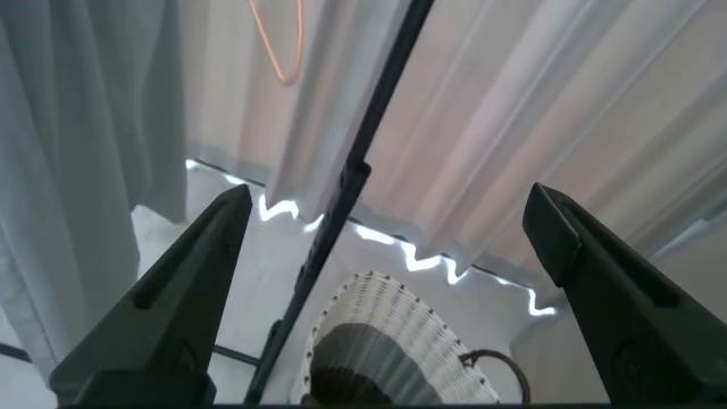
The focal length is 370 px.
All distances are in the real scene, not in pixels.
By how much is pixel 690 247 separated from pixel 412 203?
30.99 inches

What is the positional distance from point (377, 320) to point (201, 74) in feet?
3.095

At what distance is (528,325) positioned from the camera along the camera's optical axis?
1.426m

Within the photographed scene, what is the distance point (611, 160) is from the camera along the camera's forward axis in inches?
44.42

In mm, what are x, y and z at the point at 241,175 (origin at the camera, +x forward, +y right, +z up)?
(1407, -450, 121)

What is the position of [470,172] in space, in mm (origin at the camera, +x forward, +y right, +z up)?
(1190, 359, 113)

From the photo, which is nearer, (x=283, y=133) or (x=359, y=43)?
(x=359, y=43)

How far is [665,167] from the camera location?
3.684ft

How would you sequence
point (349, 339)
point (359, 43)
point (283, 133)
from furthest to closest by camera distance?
point (283, 133) → point (359, 43) → point (349, 339)

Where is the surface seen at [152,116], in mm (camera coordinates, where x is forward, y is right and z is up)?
(631, -355, 156)

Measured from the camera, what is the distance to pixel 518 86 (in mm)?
1014

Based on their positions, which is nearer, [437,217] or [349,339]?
[349,339]

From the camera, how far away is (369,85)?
104.8cm

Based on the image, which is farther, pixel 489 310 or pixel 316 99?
pixel 489 310

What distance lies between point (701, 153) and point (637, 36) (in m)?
0.455

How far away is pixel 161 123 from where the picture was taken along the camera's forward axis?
649 mm

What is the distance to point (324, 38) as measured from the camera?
3.415ft

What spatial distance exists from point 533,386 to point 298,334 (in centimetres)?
76.6

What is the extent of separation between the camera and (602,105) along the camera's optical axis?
3.220ft

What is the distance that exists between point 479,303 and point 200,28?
4.385ft

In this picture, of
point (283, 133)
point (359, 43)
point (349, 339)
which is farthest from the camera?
point (283, 133)

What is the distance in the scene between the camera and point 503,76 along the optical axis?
1028mm

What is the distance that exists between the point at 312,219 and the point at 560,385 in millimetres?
951
